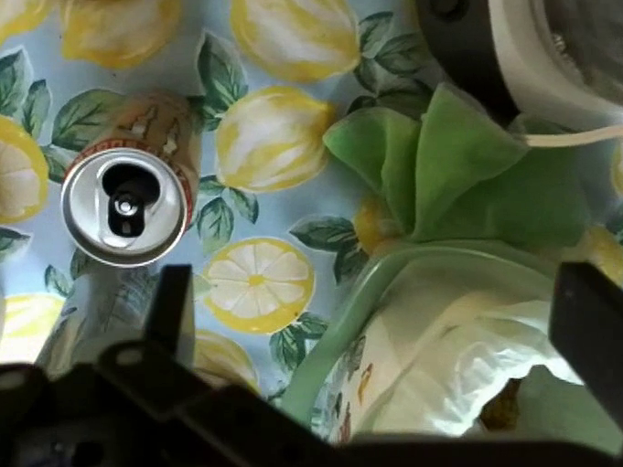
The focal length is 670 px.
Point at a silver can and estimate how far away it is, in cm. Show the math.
Position in the image: (131, 181)
Edge pixels: (68, 173), (197, 184)
Apparent size = sqrt((197 - 68)**2 + (184 - 173)**2) = 129 px
Physical size ~ 5.5 cm
Depth = focal length * physical size / apparent size = 670 * 5.5 / 129 = 28.6 cm
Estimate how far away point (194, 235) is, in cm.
45.6
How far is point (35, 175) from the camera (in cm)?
43.8
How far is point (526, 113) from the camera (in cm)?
40.7
